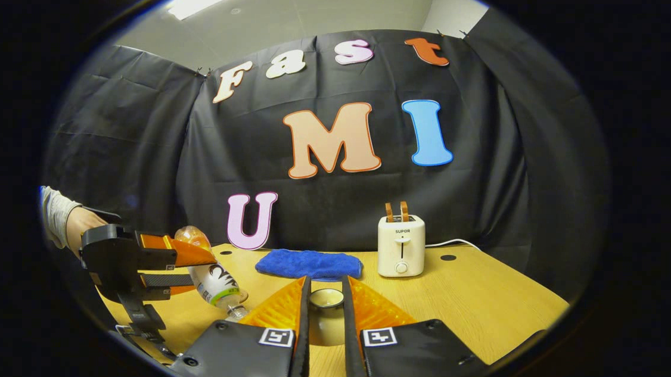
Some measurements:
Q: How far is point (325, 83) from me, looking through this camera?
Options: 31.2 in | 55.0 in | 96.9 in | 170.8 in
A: 31.2 in
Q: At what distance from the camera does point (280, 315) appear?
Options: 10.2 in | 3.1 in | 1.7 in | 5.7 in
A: 3.1 in
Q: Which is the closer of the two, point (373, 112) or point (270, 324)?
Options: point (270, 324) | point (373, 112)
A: point (270, 324)
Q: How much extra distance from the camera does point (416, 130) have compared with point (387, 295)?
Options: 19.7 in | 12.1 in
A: 12.1 in
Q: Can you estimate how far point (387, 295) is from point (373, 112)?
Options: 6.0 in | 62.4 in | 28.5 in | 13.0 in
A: 28.5 in
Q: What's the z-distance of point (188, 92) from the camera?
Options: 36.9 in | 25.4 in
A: 36.9 in
